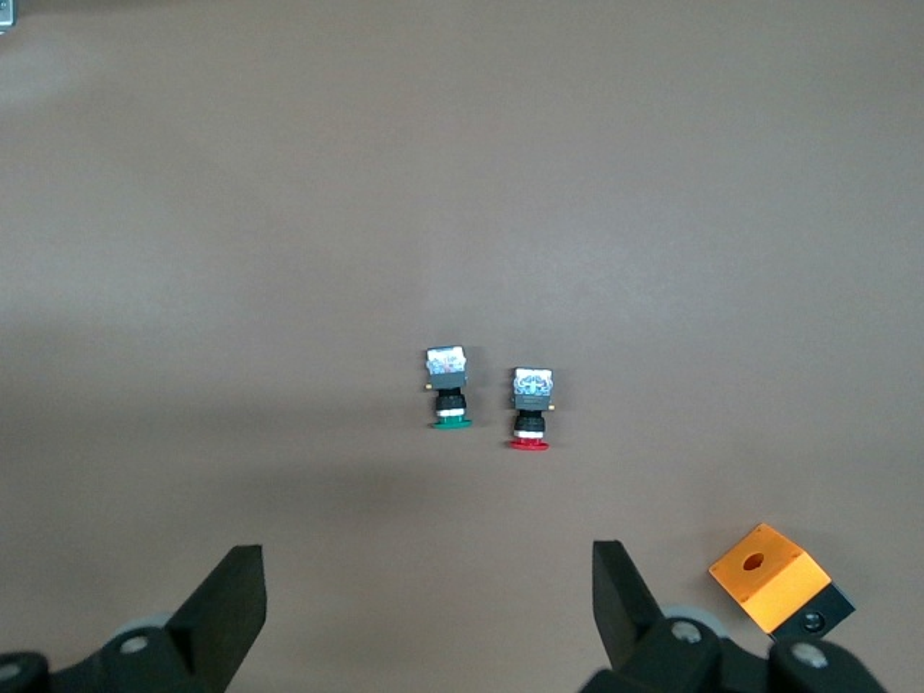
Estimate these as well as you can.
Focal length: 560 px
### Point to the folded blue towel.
No folded blue towel in view, so I can't say.

